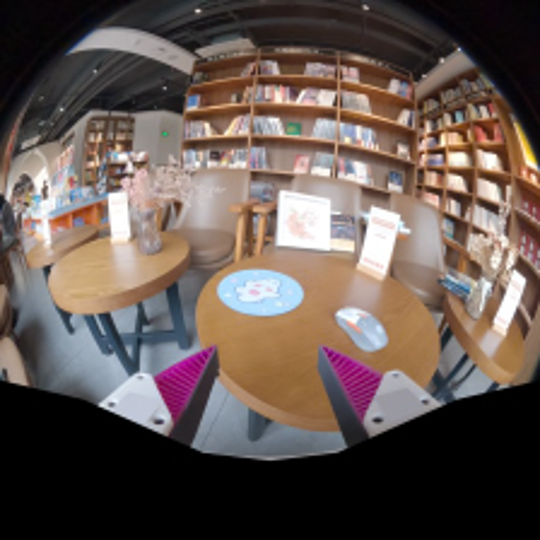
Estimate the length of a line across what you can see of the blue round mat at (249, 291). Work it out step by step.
Physical size ≈ 20.3 cm
Endpoints: (218, 291), (302, 291)
Size in the image = 302 - 218 = 84 px
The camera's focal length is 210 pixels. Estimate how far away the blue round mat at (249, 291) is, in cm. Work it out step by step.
Distance from the camera = focal length · physical size / size in the image = 210 · 20.3 / 84 = 50.8 cm
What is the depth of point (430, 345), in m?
0.339
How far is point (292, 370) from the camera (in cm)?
30.2
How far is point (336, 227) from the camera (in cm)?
112.2
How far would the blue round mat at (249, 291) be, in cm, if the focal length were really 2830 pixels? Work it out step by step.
Distance from the camera = focal length · physical size / size in the image = 2830 · 20.3 / 84 = 683.9 cm
